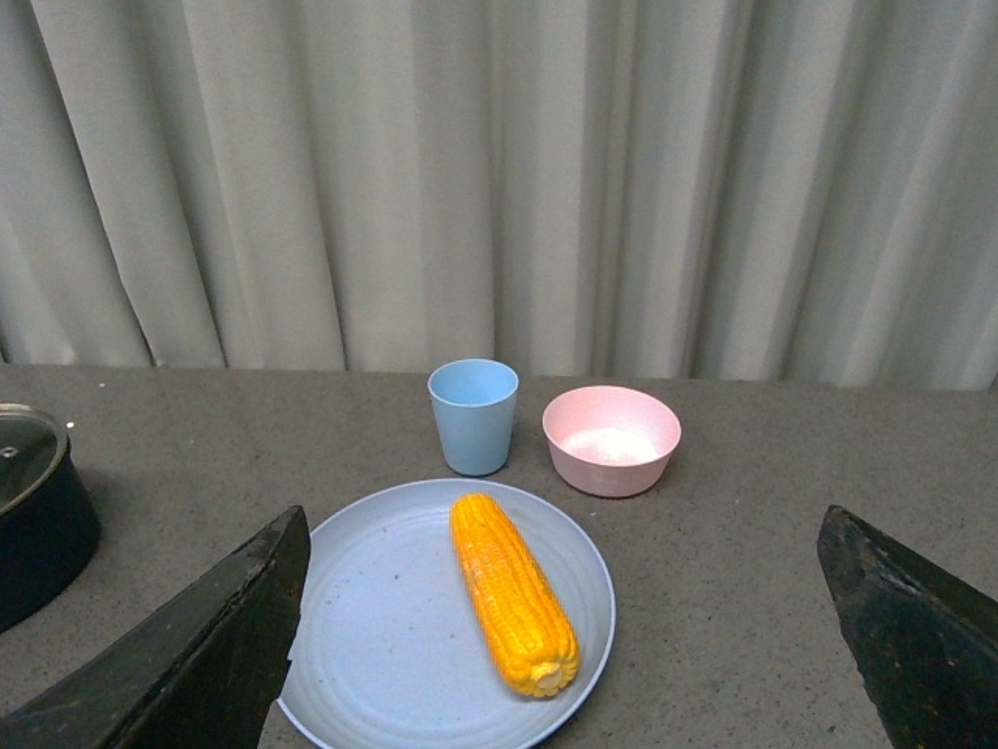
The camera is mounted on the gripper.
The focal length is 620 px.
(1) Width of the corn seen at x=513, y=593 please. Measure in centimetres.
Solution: Roughly 5.0cm
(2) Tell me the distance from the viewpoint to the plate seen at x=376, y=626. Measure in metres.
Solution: Roughly 0.411m
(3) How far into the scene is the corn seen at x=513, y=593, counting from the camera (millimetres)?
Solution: Roughly 380mm
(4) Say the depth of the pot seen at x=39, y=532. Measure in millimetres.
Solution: Roughly 428mm
